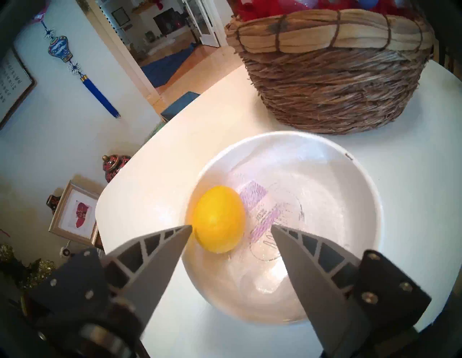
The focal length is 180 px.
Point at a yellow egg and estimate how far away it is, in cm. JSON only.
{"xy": [218, 214], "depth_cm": 13.0}
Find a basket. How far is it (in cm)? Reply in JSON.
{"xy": [331, 72], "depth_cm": 12.5}
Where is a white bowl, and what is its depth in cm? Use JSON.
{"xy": [297, 180], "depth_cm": 15.7}
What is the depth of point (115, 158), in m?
0.998
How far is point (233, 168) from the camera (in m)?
0.164
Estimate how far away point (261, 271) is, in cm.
13.3
